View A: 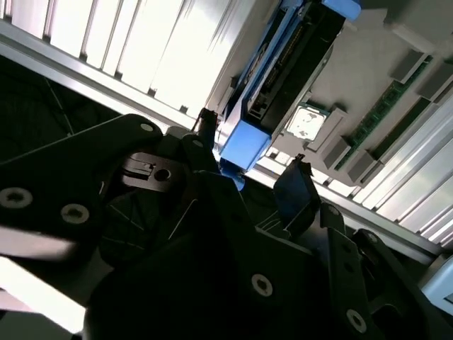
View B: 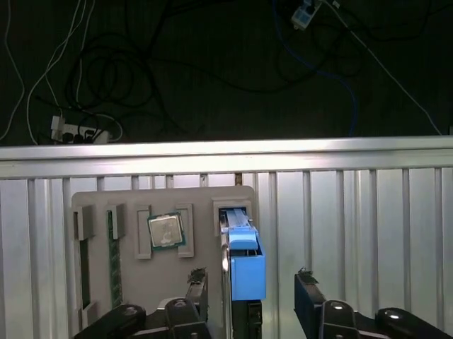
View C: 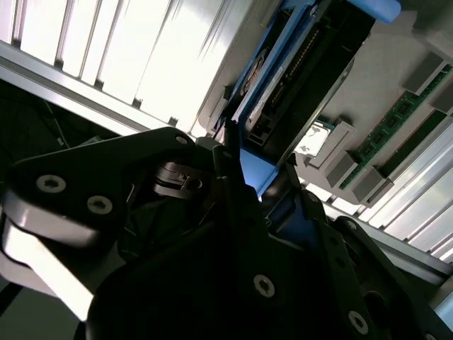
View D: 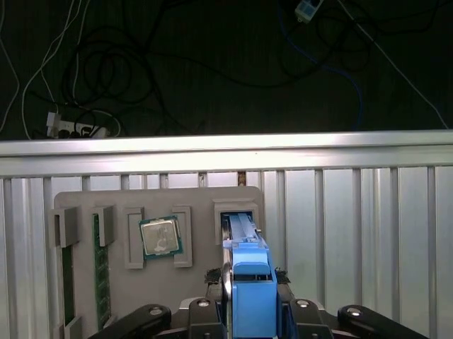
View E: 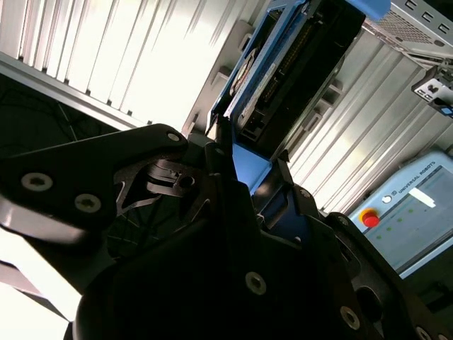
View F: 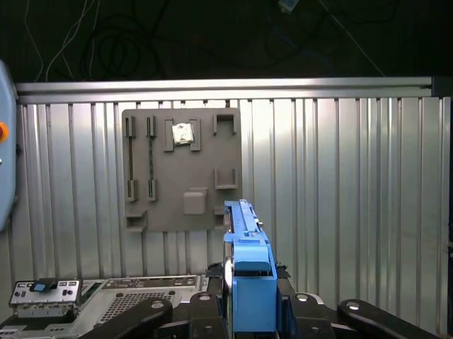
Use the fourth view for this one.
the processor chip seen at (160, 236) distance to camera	10.4in
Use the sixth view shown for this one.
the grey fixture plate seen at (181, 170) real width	8.0in
